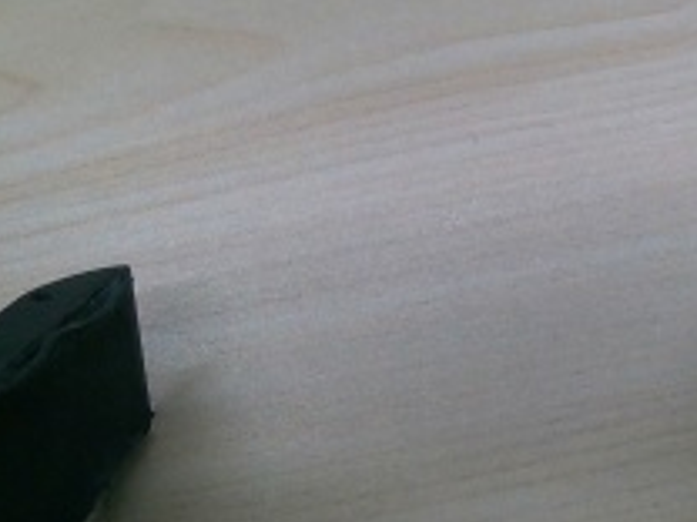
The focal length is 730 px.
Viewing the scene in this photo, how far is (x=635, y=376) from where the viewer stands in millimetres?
98

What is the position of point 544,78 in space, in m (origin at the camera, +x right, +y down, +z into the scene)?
(0.034, -0.031, 0.122)

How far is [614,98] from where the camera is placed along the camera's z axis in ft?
0.39

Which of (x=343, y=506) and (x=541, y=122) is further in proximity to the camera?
(x=541, y=122)

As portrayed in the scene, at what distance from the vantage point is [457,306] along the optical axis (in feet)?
0.35

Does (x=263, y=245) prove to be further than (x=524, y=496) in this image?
Yes

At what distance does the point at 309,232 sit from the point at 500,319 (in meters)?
0.03

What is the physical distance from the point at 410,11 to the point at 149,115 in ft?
0.16

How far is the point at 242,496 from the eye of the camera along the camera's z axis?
0.320 feet

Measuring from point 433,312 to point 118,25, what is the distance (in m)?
0.08

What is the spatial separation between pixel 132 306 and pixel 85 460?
0.060ft

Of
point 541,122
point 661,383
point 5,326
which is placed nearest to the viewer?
point 5,326

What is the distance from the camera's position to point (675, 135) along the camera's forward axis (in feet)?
0.37

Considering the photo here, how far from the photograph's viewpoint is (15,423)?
68 millimetres

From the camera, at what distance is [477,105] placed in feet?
0.40

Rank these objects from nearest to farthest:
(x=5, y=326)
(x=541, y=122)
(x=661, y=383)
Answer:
1. (x=5, y=326)
2. (x=661, y=383)
3. (x=541, y=122)

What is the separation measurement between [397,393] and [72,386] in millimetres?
43

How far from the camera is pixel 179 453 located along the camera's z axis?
0.331ft

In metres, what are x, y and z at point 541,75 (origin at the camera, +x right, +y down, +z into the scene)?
(0.033, -0.032, 0.122)

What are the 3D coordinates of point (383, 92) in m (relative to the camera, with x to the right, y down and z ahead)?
(0.006, -0.029, 0.124)

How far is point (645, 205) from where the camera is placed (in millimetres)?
109

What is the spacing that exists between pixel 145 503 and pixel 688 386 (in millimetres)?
75
